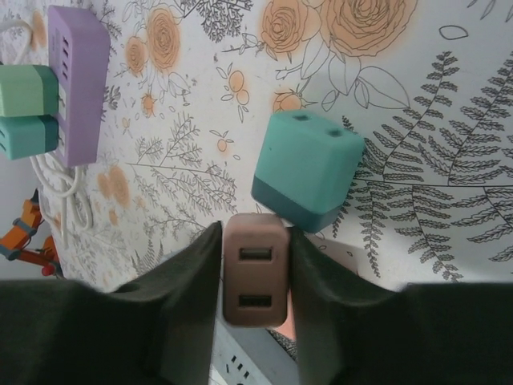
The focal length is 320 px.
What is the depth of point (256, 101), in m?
0.177
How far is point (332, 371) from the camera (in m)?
0.068
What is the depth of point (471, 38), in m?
0.106
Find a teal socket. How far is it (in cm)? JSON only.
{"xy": [310, 156], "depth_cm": 13.3}
